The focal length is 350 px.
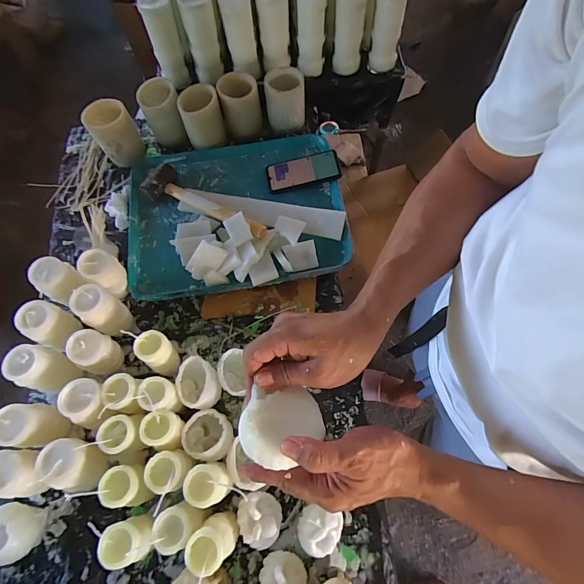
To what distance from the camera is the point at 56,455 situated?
1.657ft

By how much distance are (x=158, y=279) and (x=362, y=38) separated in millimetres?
693

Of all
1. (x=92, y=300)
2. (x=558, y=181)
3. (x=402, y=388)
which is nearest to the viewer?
(x=558, y=181)

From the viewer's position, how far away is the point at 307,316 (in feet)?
1.10

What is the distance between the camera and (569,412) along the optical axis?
24.3 cm

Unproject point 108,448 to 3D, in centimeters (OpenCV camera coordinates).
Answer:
(-26.7, 22.7, 51.5)

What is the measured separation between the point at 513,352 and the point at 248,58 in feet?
2.63

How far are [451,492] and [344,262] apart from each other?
0.46 m

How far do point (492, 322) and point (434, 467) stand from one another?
13.3 centimetres

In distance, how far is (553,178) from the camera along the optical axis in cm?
23.0

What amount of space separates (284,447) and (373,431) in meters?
0.08

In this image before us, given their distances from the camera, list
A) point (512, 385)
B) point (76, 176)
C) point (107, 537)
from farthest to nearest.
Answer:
point (76, 176) → point (107, 537) → point (512, 385)

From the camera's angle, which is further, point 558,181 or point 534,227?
point 534,227

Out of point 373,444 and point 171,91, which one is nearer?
point 373,444

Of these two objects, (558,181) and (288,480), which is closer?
(558,181)

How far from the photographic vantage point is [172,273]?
0.73 metres

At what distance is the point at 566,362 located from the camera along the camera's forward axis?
0.746ft

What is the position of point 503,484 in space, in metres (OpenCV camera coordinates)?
(0.175, 0.160, 0.294)

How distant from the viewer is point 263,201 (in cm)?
74.6

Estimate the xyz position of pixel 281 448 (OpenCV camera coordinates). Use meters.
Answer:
(-0.009, 0.132, 0.299)

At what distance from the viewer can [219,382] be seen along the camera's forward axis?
59.5 cm

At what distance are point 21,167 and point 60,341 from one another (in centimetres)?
176.6

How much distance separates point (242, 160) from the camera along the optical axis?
81.8cm
